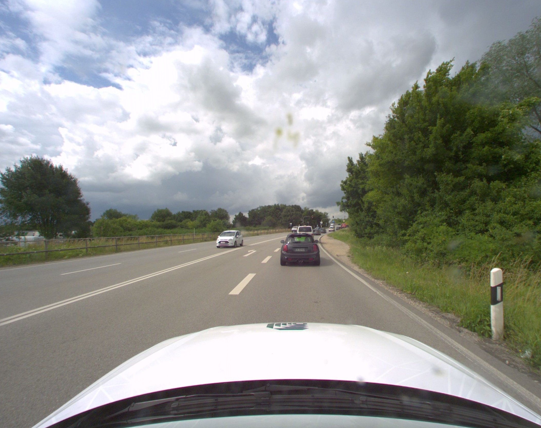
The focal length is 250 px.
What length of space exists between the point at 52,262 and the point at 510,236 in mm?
20559

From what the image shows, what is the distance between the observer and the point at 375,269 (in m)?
8.61

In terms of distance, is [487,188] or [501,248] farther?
[487,188]

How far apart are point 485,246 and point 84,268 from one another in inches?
596

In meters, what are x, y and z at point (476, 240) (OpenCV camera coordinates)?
(6.68, 0.85, 7.61)

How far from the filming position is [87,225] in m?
42.6

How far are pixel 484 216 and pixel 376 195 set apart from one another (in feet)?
31.5

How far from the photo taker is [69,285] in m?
7.66

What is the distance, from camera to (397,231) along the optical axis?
12391 mm

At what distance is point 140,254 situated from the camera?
58.1 ft

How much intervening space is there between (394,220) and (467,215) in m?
2.90

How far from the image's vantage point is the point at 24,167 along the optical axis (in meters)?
36.0

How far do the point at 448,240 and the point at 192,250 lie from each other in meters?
17.4

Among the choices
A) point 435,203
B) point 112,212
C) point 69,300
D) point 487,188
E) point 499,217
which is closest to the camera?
point 69,300

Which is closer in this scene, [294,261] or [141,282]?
[141,282]

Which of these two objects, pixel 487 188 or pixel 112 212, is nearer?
pixel 487 188

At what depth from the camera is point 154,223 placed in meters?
81.2

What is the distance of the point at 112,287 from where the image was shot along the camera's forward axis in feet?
23.5

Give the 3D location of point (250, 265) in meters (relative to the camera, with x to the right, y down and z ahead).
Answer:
(-0.86, 2.29, 11.05)

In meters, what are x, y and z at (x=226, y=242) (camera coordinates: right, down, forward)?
(-3.97, 2.61, 22.92)

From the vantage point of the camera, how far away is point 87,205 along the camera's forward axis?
42.9 metres

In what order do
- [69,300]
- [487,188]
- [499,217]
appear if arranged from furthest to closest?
1. [487,188]
2. [499,217]
3. [69,300]

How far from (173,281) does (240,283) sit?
2.22 m
